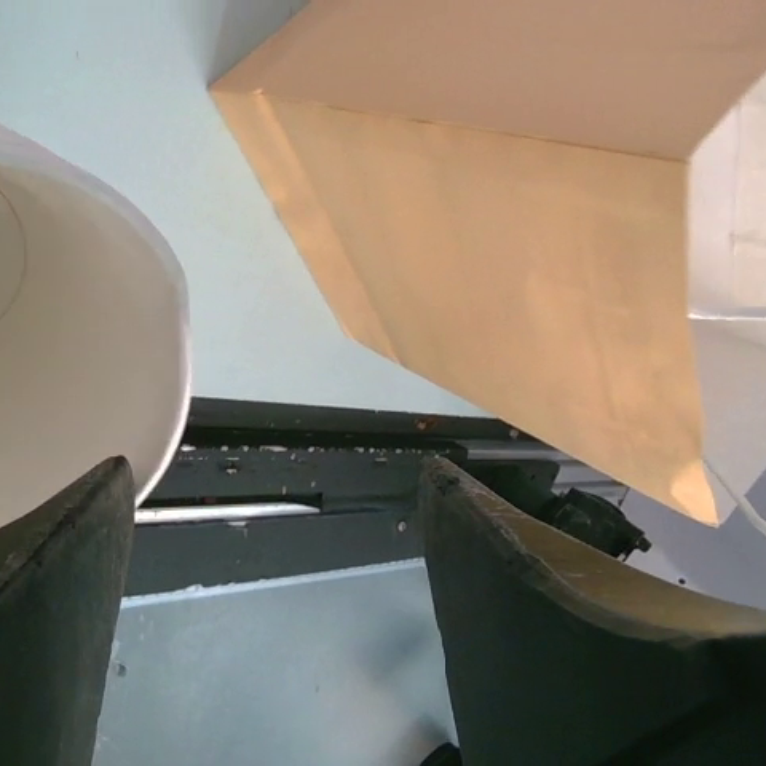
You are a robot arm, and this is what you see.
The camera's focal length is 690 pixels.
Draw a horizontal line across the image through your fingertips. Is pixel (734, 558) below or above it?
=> In the image, pixel (734, 558) is below the fingertips.
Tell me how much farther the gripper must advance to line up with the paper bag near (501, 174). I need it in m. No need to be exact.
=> I'd say 0.13 metres.
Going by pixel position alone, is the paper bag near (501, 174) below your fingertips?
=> No.
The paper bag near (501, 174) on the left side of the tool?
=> No.
